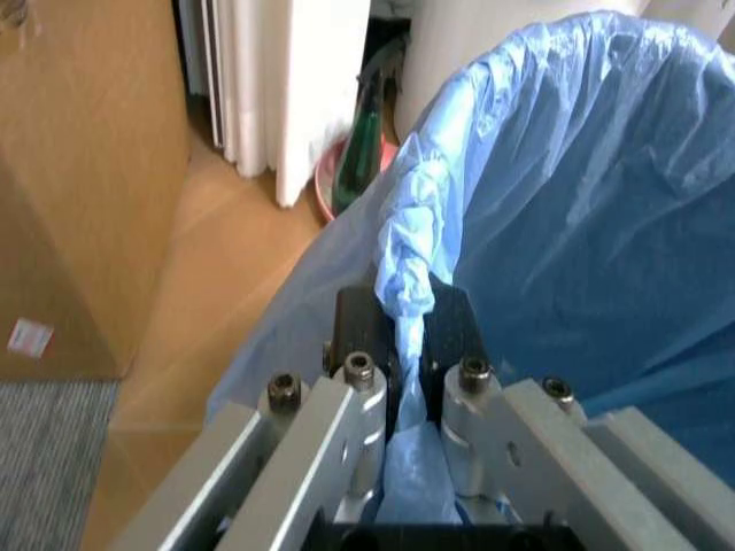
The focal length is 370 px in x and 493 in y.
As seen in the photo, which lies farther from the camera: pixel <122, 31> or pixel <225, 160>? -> pixel <225, 160>
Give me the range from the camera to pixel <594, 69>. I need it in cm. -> 15.4 cm
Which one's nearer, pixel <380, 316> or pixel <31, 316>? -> pixel <380, 316>
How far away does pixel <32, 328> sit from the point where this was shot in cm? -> 36.1 cm
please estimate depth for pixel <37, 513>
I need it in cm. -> 37.2 cm
